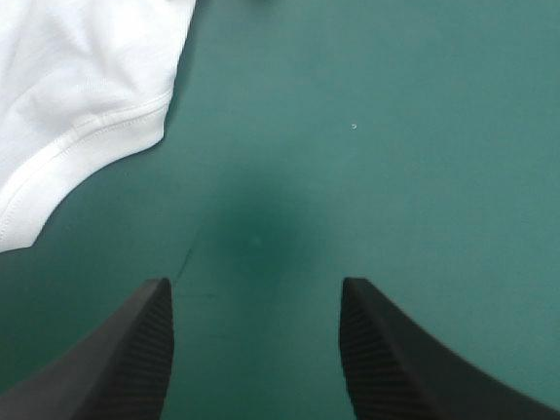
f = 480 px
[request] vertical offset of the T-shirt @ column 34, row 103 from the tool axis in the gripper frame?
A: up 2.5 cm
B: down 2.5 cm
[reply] A
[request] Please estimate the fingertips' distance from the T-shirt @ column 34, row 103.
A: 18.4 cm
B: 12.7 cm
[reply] A
